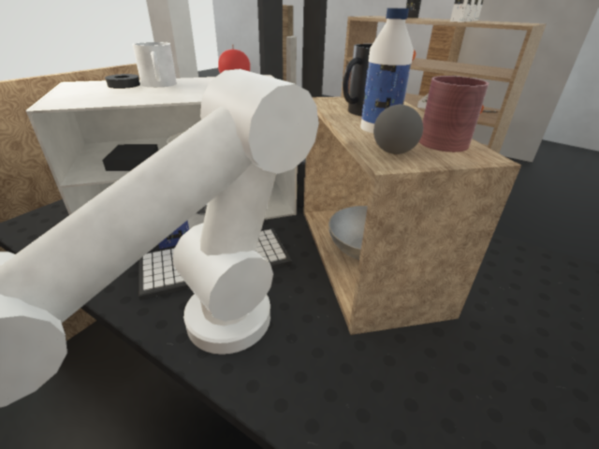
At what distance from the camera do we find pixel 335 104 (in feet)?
2.281

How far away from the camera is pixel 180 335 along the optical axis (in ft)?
1.864

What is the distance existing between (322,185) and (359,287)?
1.274 feet

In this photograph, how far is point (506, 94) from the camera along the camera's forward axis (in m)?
1.542

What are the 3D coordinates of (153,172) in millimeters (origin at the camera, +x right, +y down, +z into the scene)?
(-162, -57, 374)

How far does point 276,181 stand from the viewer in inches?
40.77

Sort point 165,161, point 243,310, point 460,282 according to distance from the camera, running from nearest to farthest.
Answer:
point 165,161 → point 243,310 → point 460,282

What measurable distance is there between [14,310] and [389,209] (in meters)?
0.415

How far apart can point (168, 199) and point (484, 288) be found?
61.7cm

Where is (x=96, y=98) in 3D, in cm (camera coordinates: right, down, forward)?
(-40.6, -25.2, 67.7)

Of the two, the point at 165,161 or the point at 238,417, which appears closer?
the point at 165,161

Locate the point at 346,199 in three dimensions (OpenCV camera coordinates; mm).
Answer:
(124, -65, 888)

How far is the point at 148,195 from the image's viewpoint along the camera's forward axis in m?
0.367

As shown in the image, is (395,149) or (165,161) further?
(395,149)

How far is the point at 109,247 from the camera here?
1.161 ft

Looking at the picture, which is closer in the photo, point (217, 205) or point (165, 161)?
point (165, 161)

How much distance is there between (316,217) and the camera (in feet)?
2.844

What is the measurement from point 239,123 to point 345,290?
387mm

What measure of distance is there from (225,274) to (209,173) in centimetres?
14.2

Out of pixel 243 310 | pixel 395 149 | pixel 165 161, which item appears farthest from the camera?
pixel 243 310

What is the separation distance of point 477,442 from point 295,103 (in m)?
0.491

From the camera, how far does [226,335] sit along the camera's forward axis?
528 mm

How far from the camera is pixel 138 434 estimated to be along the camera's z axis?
3.344ft
